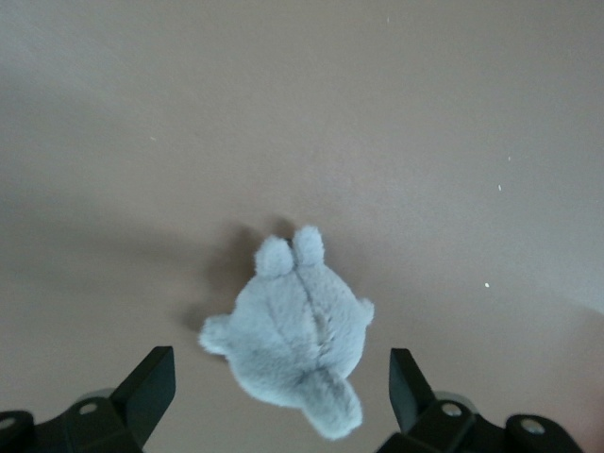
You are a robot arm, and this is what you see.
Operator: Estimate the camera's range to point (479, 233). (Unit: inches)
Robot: 11.9 in
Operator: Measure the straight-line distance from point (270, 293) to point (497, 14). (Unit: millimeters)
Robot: 260 mm
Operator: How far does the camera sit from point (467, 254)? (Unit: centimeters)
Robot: 30.4 cm
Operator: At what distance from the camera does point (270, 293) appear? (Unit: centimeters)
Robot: 21.1 cm
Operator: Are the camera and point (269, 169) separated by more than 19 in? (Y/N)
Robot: N
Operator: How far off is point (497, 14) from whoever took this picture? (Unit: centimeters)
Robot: 26.8 cm
